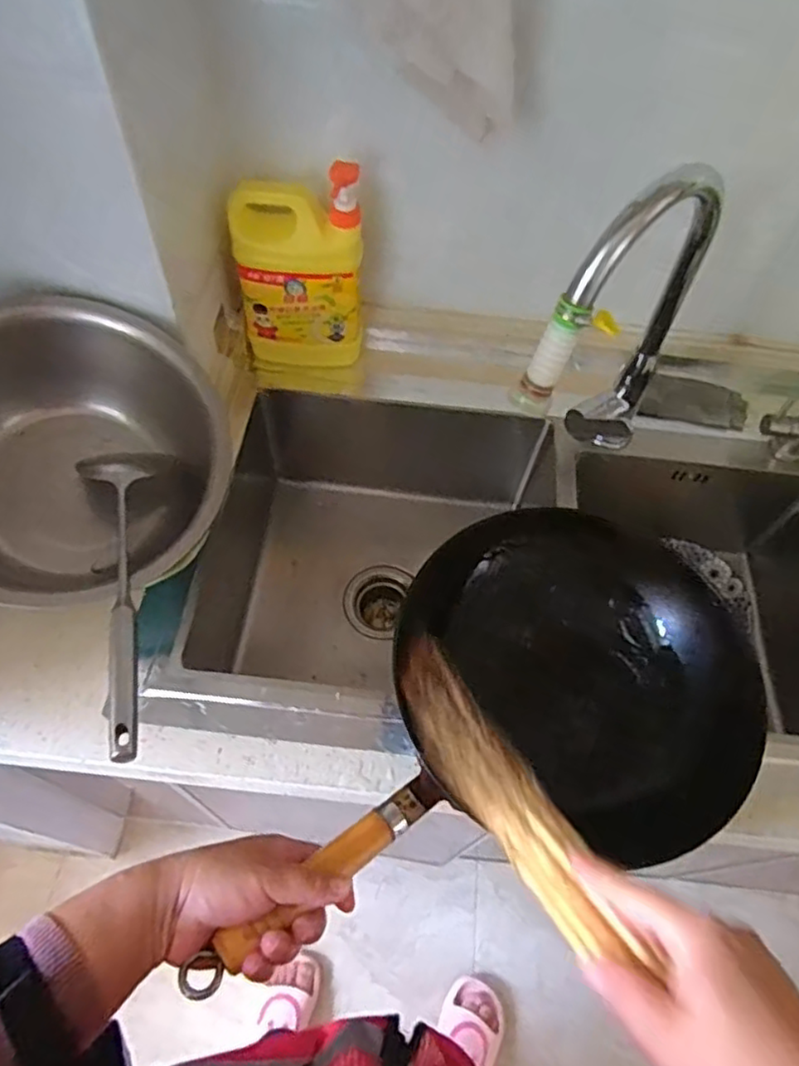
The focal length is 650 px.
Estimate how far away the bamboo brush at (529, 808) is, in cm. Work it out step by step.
Edge pixels: (410, 648), (661, 985)
Real size parallel to the image plane ≈ 29.2 cm
Size in the image = √((661 - 410)² + (985 - 648)²) = 420 px
Depth = focal length × real size / size in the image = 650 × 29.2 / 420 = 45.2 cm
